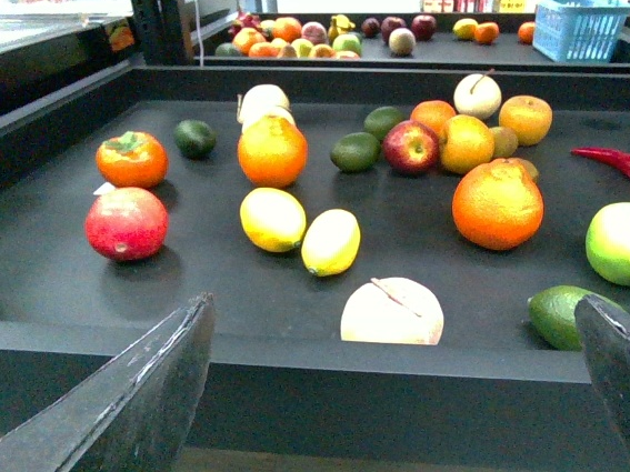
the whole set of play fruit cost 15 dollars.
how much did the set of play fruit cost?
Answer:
15 dollars
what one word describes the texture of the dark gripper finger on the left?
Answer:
speckled
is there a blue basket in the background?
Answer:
yes, there's a light blue one at the top right.
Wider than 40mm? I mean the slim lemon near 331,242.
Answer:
Yes.
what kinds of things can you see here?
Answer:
assorted fruits, a red chili, a dark tray, a basket and gripper fingers
